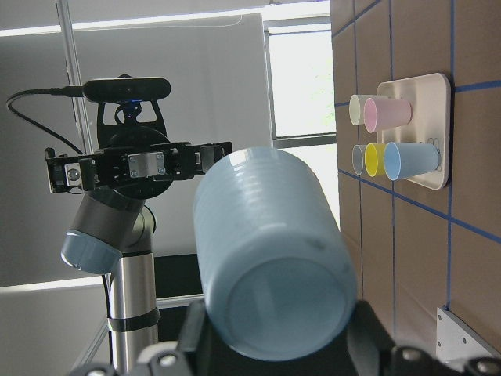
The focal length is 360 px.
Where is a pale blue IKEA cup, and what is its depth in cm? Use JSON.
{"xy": [408, 160], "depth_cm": 68.7}
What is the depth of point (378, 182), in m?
1.022
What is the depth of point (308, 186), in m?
0.159
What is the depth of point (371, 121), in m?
0.804
